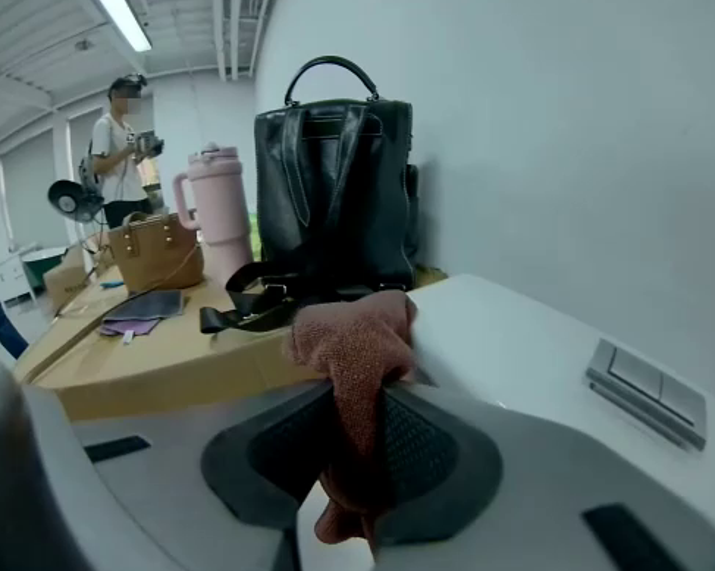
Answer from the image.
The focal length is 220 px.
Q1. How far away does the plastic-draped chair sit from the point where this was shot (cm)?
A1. Can't see any plastic-draped chair.

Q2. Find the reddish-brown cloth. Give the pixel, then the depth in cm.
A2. x=356, y=335, 10.4 cm

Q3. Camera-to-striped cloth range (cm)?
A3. Not in the image.

